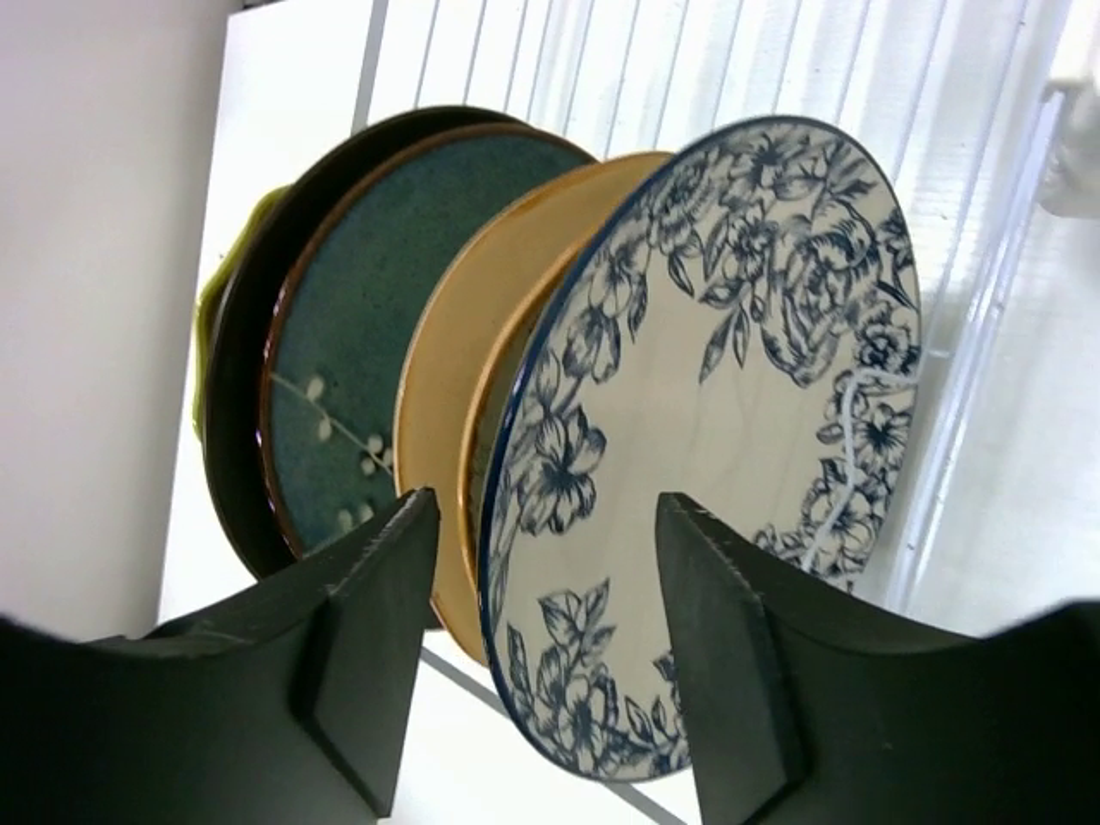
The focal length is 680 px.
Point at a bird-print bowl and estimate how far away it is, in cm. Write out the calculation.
Location: (724, 353)
Edge pixels: (591, 776), (810, 120)
Apparent size = sqrt((810 - 591)^2 + (776 - 120)^2) = 692 px
True size: about 20.8 cm
Distance from the camera = focal length * true size / apparent size = 680 * 20.8 / 692 = 20.4 cm
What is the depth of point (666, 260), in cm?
18.4
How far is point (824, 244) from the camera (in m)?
0.23
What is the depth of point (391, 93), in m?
0.51
